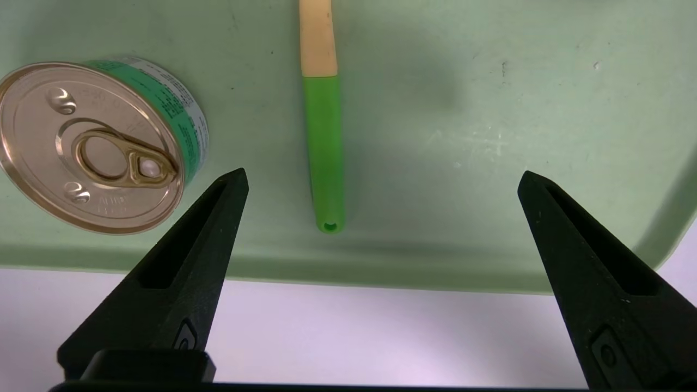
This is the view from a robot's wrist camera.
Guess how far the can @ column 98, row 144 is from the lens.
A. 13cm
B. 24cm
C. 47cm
A. 13cm
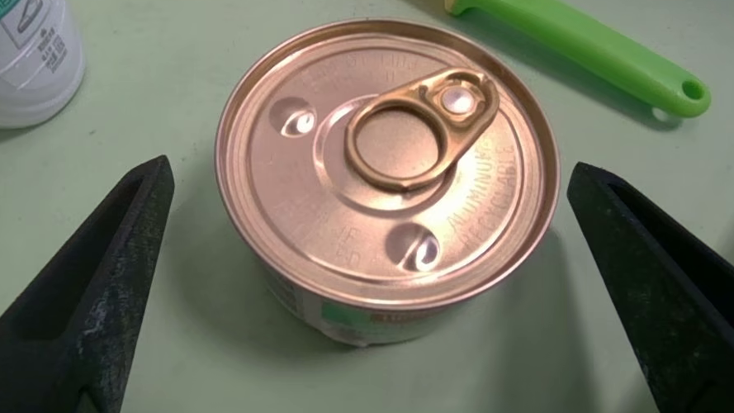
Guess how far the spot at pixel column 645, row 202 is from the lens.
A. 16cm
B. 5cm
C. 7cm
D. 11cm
D. 11cm
